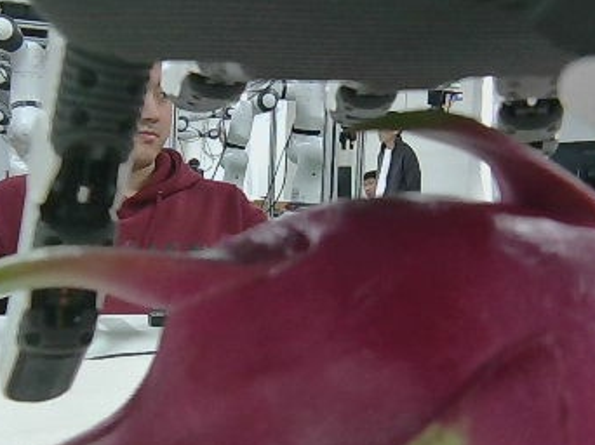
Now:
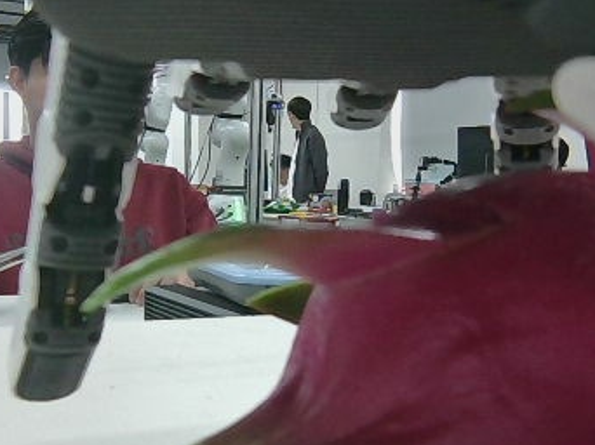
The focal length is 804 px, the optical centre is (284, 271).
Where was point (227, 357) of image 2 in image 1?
hidden
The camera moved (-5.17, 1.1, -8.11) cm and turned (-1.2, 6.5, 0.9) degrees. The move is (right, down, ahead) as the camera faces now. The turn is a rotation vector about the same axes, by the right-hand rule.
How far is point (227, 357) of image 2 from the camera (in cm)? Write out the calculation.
In image 1: hidden, so can't triangulate
Depth by eye ≈ 44.0 cm
